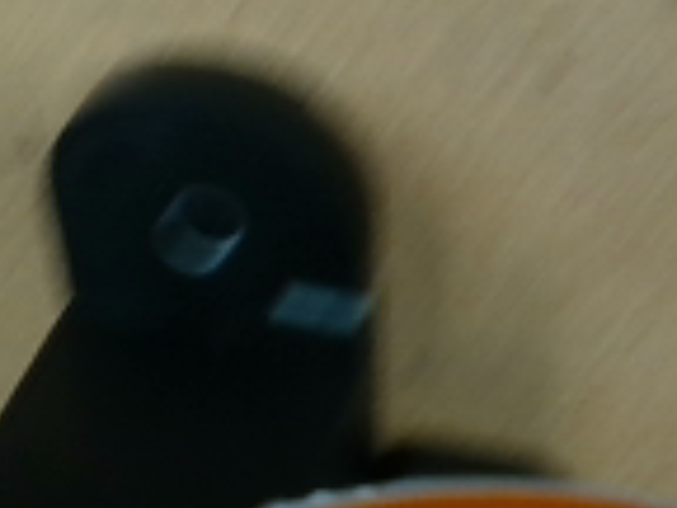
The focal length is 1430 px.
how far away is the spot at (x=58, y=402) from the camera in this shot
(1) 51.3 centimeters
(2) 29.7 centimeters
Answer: (1) 51.3 centimeters
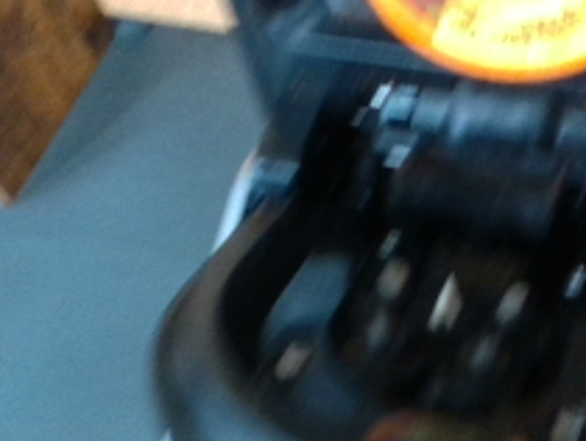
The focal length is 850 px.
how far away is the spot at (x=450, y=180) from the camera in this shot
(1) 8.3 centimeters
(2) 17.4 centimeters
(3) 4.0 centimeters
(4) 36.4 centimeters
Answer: (2) 17.4 centimeters
